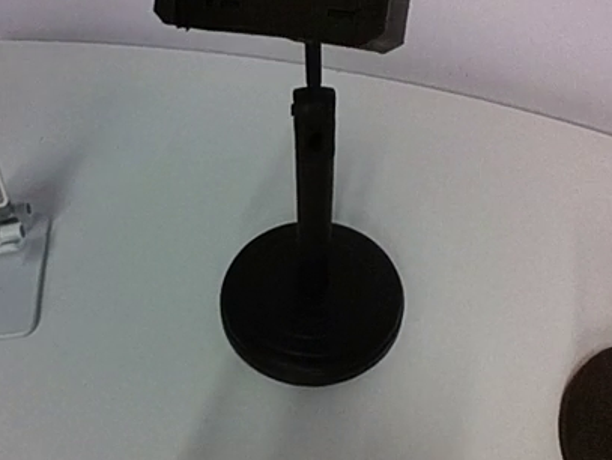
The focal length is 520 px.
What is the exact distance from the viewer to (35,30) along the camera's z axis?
59.1 cm

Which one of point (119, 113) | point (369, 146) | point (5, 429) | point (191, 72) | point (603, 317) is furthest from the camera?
point (191, 72)

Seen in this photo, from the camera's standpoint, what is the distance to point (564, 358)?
0.290m

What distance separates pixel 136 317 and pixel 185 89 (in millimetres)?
254

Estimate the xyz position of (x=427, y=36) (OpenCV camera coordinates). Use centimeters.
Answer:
(12.0, -18.3, 46.5)

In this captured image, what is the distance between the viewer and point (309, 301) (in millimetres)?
304

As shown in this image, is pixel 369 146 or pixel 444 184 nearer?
pixel 444 184

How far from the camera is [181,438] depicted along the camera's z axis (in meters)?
0.261

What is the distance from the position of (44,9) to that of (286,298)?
520 millimetres

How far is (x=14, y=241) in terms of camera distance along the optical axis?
304mm

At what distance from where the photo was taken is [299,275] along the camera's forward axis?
0.298m

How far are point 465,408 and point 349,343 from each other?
0.077m

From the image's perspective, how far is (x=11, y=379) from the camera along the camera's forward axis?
0.913 feet

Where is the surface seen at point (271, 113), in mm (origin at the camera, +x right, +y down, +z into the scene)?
(-29, -102, 447)

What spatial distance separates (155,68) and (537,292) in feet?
1.365

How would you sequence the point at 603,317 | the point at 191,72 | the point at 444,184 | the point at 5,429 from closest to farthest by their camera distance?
the point at 5,429
the point at 603,317
the point at 444,184
the point at 191,72

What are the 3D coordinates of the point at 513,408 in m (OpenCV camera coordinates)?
(0.122, 0.100, 0.271)

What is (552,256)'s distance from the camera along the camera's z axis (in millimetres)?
342

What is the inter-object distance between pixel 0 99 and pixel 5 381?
0.356 m

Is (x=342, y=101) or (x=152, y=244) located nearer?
(x=152, y=244)

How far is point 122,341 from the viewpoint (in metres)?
0.300

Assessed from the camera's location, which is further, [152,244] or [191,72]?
[191,72]

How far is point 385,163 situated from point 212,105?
168 millimetres
